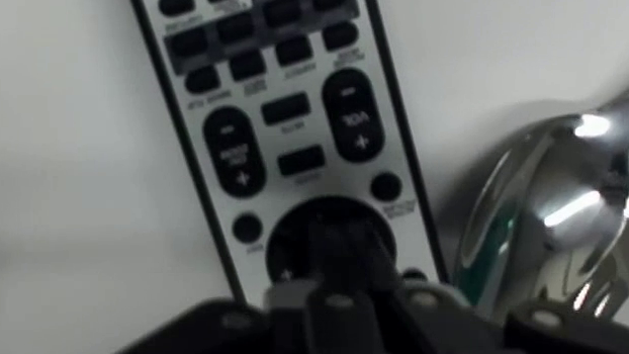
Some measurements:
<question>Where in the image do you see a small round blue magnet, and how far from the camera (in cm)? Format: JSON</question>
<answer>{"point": null, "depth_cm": null}</answer>
<question>Find a remote and give the pixel. Format: JSON</question>
<answer>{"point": [269, 92]}</answer>
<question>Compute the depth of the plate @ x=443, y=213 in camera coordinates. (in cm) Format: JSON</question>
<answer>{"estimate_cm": null}</answer>
<question>Range to point x=621, y=274 in cm? Format: JSON</question>
<answer>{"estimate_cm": 20.8}</answer>
